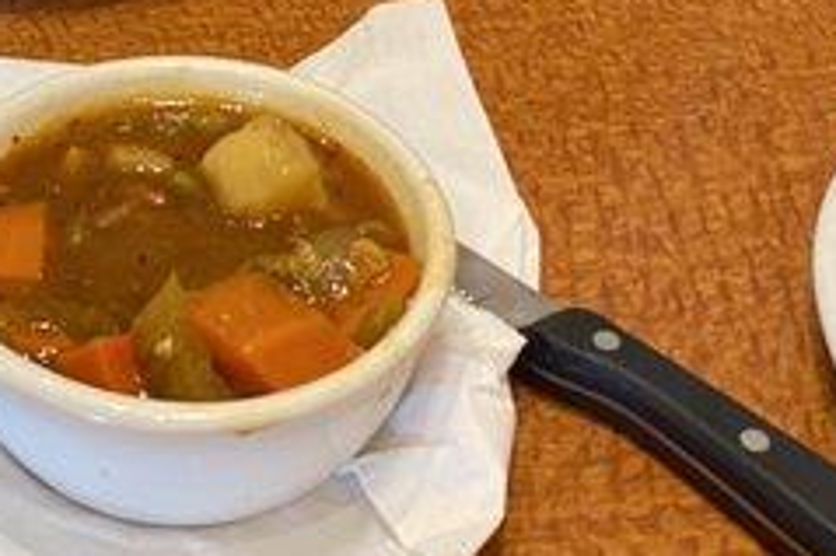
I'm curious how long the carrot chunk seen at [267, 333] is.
0.037m

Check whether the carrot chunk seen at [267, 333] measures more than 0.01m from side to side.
yes

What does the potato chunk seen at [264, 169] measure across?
0.029m

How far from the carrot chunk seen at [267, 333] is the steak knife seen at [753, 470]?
0.117m

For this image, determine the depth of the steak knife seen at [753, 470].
0.699m

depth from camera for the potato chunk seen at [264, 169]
0.737m

